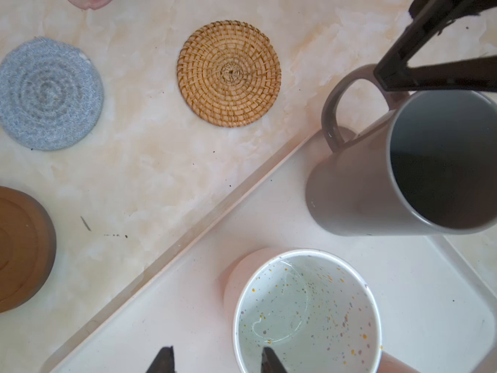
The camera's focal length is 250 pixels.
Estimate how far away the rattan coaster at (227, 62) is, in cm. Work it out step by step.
Actual span ≈ 10.8 cm
Edge pixels: (203, 26), (254, 121)
Span in the image = √((254 − 203)² + (121 − 26)²) = 108 px
Distance = focal length × actual span ÷ span in the image = 250 × 10.8 ÷ 108 = 25.0 cm
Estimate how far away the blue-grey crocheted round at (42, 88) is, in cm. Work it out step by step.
Actual span ≈ 11.0 cm
Edge pixels: (14, 49), (79, 140)
Span in the image = √((79 − 14)² + (140 − 49)²) = 112 px
Distance = focal length × actual span ÷ span in the image = 250 × 11.0 ÷ 112 = 24.6 cm
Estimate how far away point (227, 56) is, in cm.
25.7
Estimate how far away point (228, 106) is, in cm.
25.3
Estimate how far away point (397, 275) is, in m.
0.24
